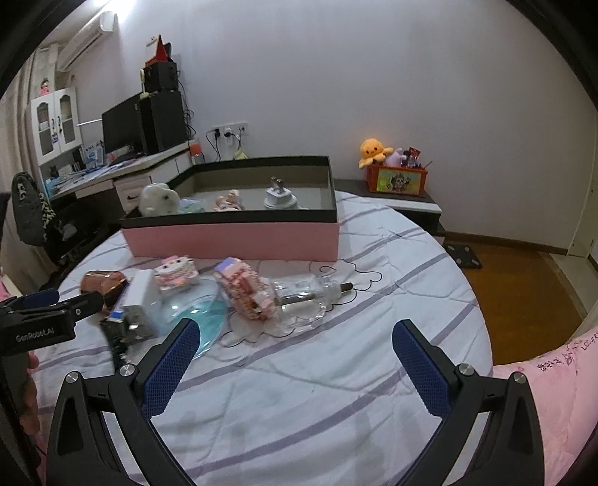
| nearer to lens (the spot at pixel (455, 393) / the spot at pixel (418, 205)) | spot at pixel (455, 393) |
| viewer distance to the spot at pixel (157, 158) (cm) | 93 |
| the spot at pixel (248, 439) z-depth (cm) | 10 |
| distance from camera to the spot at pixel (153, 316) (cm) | 16 |
